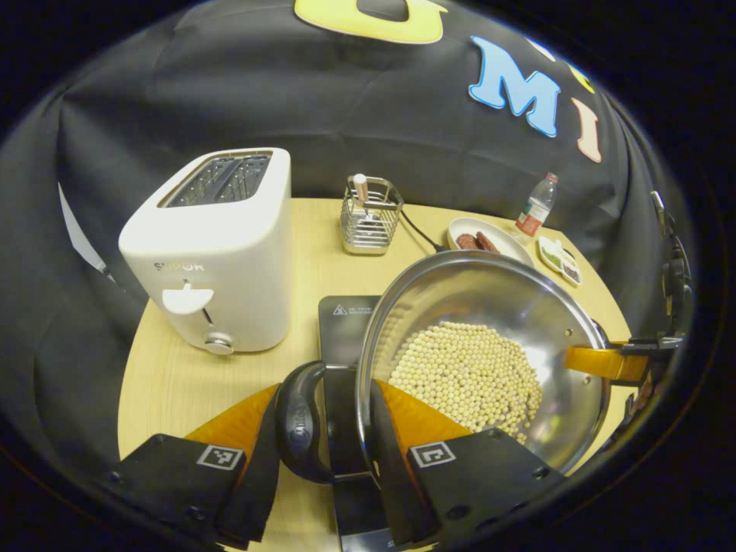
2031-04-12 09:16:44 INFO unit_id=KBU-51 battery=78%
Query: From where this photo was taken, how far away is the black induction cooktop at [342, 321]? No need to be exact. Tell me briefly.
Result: Approximately 232 mm.
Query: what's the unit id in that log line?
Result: KBU-51
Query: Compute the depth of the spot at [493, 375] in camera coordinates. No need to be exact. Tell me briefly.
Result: Around 212 mm.
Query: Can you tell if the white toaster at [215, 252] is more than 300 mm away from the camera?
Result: no
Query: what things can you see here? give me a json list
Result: ["toaster", "steel pot", "pale round beans", "cooktop", "wire basket", "plastic bottle", "white dishes", "table", "gripper fingers", "cutout letters"]
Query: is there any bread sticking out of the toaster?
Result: no, the slots look empty
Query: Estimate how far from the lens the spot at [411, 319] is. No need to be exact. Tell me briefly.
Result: Around 221 mm.
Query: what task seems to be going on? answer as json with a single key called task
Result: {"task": "gripping the handle of a pot of pale round beans on a cooktop"}
